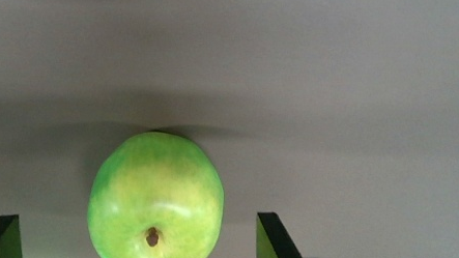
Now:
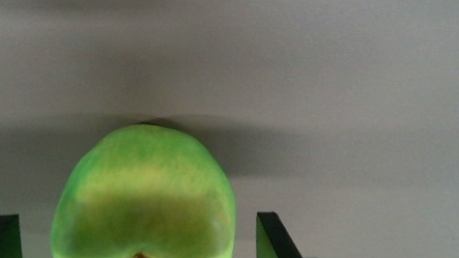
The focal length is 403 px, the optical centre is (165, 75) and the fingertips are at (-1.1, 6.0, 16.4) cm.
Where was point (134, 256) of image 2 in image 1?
[149, 229]
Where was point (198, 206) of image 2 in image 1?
[197, 194]
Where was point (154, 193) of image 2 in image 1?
[166, 184]
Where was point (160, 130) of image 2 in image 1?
[168, 136]
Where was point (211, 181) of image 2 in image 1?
[207, 176]
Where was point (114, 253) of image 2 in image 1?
[135, 226]
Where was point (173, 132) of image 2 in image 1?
[179, 138]
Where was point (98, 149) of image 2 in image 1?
[123, 150]
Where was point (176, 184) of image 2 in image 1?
[182, 178]
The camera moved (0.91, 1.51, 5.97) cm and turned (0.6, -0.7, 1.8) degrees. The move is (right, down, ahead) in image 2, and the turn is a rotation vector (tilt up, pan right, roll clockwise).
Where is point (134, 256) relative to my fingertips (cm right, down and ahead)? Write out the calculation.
Match in image 1: (149, 229)
Lens distortion: small
Without the rotation = (149, 229) rotated by (-0.6, 0.7, -1.8) degrees = (159, 234)
Parallax in x = 159 - 134 = 25 px
Pixels from centre = 159 - 165 = -6 px
Depth = (focal length · move right - pixels from centre · move ahead) / parallax = (403 · 0.91 - (-6) · 5.97) / 25 = (366.73 - (-35.82)) / 25 = 402.55 / 25 = 16.1 cm
Right of the camera = (x - centre x) · depth / focal length = (134 - 165) · 16.1 / 403 = -1.2 cm
Down from the camera = (y - centre y) · depth / focal length = (256 - 75) · 16.1 / 403 = 7.2 cm
From the fingertips = (right, down, depth) - fingertips = (-1.2, 7.2, 16.1) - (-1.1, 6.0, 16.4) = (-0.1, 1.2, -0.3) cm
If I closed now, would that point be between the fingertips? maybe
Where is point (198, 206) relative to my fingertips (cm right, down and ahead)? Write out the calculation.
Match in image 1: (197, 194)
Lens distortion: small
Without the rotation = (197, 194) rotated by (-0.6, 0.7, -1.8) degrees = (206, 198)
Parallax in x = 206 - 198 = 8 px, too small to triangulate
Depth ≈ 15.5 cm
Right of the camera = (x - centre x) · depth / focal length = (198 - 165) · 15.5 / 403 = 1.3 cm
Down from the camera = (y - centre y) · depth / focal length = (206 - 75) · 15.5 / 403 = 5.0 cm
From the fingertips = (right, down, depth) - fingertips = (1.3, 5.0, 15.5) - (-1.1, 6.0, 16.4) = (2.4, -1.0, -0.9) cm
If I closed now, would that point be between the fingertips? maybe
